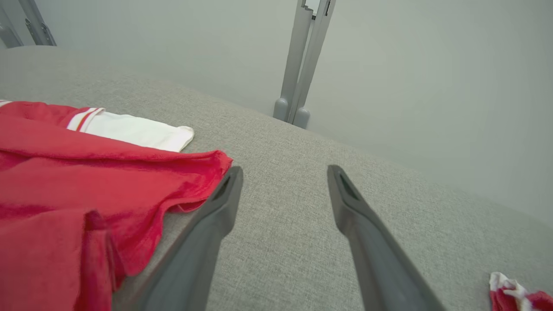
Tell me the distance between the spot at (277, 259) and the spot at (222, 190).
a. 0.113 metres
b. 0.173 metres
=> a
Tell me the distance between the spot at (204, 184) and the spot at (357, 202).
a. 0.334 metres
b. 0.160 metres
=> b
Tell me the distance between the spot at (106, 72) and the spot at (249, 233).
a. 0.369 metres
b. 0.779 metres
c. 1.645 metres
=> a
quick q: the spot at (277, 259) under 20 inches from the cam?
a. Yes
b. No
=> a
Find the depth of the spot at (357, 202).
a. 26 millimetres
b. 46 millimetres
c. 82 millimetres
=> c
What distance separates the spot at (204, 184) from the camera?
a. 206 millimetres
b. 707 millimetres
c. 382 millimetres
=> a
